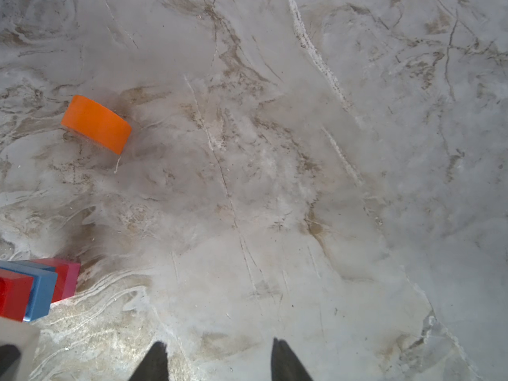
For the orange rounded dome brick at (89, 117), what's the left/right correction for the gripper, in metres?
0.129m left.

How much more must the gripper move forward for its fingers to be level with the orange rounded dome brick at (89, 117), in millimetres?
I'd say 199mm.

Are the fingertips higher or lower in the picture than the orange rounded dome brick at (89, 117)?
In the picture, the fingertips appear lower than the orange rounded dome brick at (89, 117).

